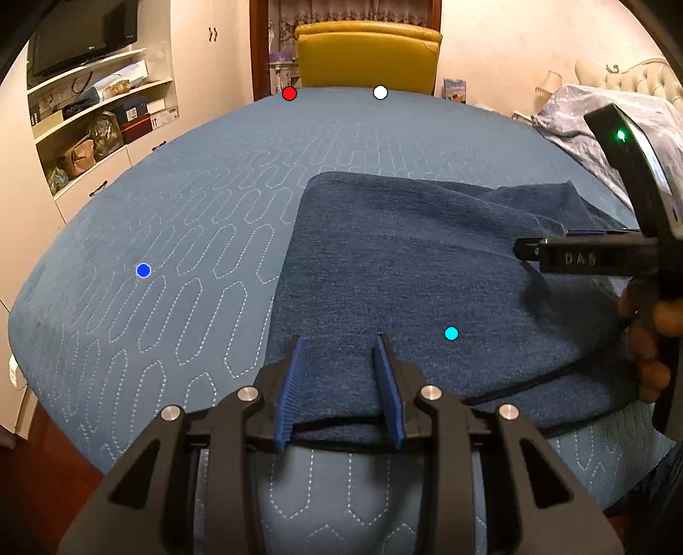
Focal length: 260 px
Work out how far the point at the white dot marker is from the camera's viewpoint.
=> 104.5 cm.
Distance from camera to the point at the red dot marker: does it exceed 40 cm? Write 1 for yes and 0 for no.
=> 1
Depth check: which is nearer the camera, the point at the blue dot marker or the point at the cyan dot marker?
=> The point at the cyan dot marker.
